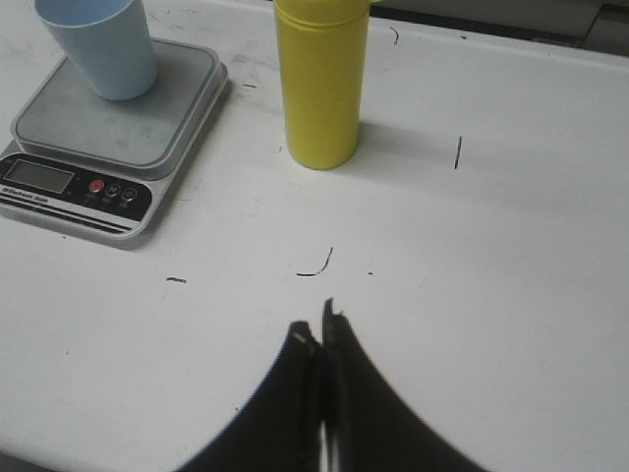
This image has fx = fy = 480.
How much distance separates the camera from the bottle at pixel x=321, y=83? ~34.0cm
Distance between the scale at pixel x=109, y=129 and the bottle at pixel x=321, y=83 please ~18.5cm
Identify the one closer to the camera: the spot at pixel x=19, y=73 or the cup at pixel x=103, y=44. the cup at pixel x=103, y=44
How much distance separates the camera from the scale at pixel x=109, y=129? ~40.1cm
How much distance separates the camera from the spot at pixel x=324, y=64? ~32.5cm
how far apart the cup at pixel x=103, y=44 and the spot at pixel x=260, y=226 ~17.7cm
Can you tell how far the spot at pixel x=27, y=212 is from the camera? ~38.1cm
